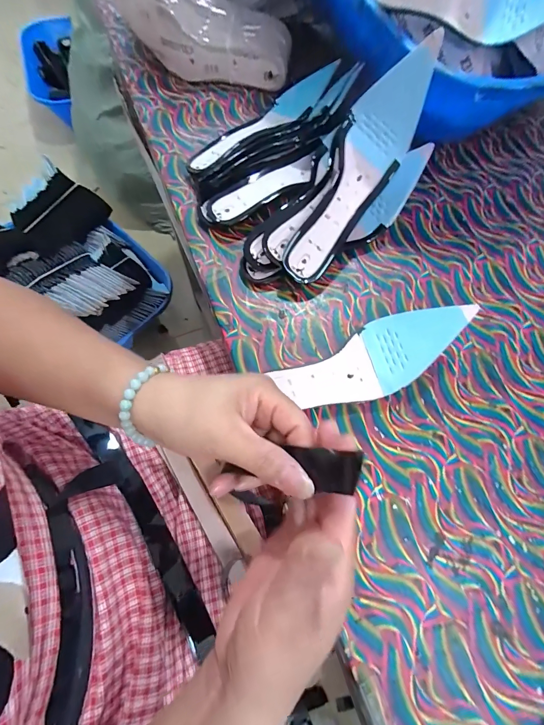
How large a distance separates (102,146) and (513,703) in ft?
5.198

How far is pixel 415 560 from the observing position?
0.952ft

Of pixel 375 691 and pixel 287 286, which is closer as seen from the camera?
pixel 375 691

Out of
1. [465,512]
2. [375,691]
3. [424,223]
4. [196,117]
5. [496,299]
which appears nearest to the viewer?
[375,691]

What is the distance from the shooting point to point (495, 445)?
1.086 feet

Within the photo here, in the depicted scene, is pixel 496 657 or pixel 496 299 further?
pixel 496 299

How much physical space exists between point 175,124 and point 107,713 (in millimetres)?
679

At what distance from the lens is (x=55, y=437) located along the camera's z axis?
0.364 metres

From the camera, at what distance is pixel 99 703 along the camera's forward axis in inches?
10.27

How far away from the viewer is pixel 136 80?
54.3cm

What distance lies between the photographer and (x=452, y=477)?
0.317 m

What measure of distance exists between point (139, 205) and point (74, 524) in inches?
48.83

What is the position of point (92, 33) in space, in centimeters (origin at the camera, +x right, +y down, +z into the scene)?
(-49.5, -91.0, 91.9)

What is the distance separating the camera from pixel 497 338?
0.376m

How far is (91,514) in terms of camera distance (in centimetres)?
30.1

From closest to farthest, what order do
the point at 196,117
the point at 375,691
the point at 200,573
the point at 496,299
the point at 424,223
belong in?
the point at 375,691 → the point at 200,573 → the point at 496,299 → the point at 424,223 → the point at 196,117

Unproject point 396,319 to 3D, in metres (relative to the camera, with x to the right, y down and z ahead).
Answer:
(0.131, -0.045, 0.350)

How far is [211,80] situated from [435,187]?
390mm

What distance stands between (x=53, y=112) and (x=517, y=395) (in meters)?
1.860

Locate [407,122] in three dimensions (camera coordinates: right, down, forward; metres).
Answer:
(0.148, -0.261, 0.362)

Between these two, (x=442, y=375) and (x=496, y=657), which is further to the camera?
(x=442, y=375)

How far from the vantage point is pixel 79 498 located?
30.4 cm

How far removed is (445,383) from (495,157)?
383 millimetres
